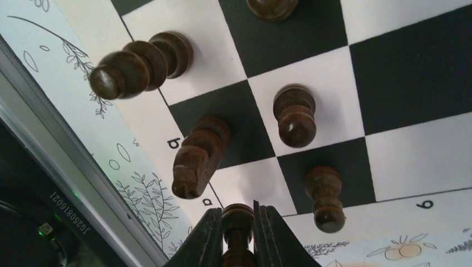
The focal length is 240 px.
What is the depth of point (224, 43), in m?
0.087
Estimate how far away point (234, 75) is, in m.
0.092
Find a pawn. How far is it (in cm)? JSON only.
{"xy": [321, 178], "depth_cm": 10.0}
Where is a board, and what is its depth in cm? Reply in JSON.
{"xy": [377, 54], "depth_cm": 8.1}
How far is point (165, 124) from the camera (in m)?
0.107
